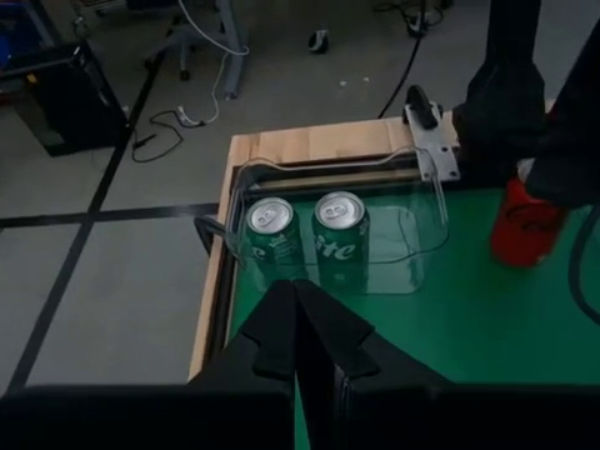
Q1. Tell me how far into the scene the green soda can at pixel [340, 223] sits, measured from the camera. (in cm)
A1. 44.5 cm.

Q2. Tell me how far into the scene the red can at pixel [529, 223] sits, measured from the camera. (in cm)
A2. 44.5 cm.

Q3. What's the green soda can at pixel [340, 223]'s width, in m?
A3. 0.061 m.

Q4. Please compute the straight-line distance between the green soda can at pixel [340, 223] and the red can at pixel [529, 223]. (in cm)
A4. 21.1 cm.

